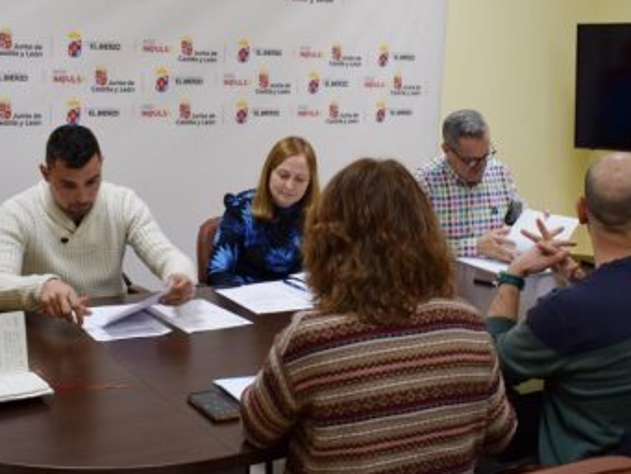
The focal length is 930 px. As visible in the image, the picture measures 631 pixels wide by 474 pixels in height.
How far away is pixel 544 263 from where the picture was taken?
2527 mm

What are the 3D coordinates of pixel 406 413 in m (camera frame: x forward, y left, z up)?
(1.73, -0.17, -0.33)

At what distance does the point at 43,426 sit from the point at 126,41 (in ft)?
8.80

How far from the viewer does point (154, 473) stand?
171 centimetres

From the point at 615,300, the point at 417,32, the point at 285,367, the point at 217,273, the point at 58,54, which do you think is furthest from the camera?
the point at 417,32

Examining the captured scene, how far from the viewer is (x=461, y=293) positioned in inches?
122

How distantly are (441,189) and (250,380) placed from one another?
6.58ft

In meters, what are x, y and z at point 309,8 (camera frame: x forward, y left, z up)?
(4.73, 0.03, 1.17)

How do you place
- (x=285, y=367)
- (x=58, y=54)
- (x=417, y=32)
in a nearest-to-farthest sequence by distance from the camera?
(x=285, y=367)
(x=58, y=54)
(x=417, y=32)

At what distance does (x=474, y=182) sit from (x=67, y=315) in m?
2.06

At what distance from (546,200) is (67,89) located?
124 inches

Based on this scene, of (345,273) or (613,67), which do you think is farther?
(613,67)

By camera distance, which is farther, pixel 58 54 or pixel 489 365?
pixel 58 54

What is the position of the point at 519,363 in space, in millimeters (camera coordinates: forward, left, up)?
(2082, -450, -280)

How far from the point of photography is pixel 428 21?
17.0ft

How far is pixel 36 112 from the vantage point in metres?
4.03

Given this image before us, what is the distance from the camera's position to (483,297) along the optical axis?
3057 millimetres

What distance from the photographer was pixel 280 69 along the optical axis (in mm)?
4679

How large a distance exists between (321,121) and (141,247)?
1932 millimetres

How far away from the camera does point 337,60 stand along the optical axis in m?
4.87

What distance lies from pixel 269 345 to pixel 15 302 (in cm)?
78

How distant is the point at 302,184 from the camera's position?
3.34m
